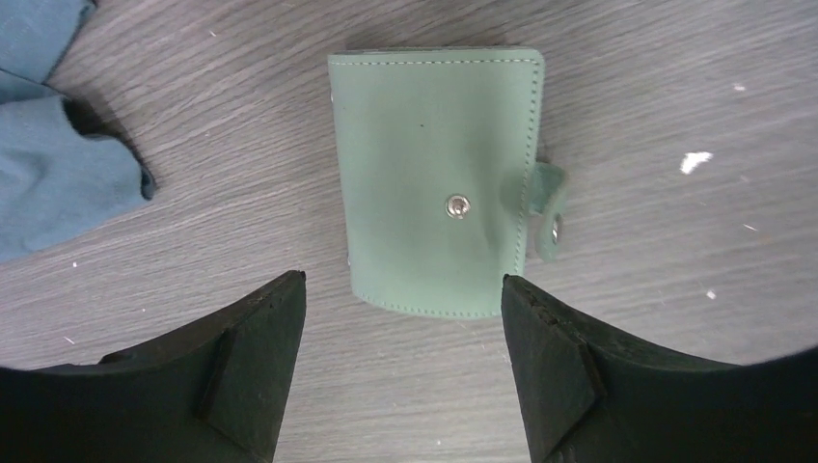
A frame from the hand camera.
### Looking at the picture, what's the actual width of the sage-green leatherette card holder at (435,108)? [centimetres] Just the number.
7.1

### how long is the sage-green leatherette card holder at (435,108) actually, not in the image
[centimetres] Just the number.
10.2

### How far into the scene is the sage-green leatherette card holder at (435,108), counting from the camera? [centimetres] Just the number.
13.7

